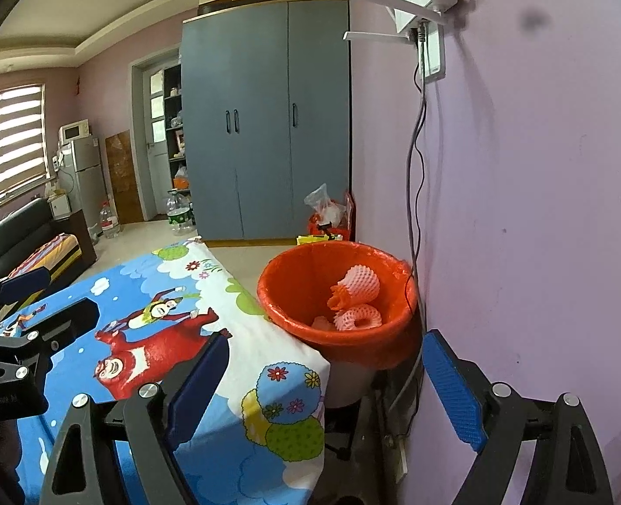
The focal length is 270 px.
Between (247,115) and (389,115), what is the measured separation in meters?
1.374

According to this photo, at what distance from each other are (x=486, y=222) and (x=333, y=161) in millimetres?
1684

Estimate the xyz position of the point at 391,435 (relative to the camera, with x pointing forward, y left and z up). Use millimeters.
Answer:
(479, -175, -406)

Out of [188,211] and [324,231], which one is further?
[188,211]

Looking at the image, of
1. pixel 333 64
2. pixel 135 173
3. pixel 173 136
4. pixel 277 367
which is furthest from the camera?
pixel 135 173

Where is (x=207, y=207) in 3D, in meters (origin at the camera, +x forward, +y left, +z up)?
(1.967, 0.803, 0.351)

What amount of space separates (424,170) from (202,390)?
406 millimetres

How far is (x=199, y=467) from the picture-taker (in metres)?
0.223

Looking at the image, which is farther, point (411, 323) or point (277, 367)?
point (411, 323)

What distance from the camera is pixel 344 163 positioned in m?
1.788

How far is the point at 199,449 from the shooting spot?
8.89 inches

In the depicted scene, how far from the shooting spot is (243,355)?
13.51 inches

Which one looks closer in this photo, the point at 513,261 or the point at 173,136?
the point at 513,261

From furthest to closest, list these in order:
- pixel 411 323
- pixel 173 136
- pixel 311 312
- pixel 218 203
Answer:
pixel 173 136 → pixel 218 203 → pixel 311 312 → pixel 411 323

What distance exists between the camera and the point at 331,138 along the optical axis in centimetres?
171.7

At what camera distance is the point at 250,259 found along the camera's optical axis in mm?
1927

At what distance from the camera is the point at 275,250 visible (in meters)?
2.026

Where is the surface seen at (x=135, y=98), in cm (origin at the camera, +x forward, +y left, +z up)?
(239.8, 219.8, 191.9)

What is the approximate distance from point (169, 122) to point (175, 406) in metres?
2.938

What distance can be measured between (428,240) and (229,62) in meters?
1.861

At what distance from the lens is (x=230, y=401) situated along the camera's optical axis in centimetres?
27.4

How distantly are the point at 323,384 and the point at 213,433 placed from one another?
15.8 cm

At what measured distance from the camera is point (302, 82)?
1.544 m
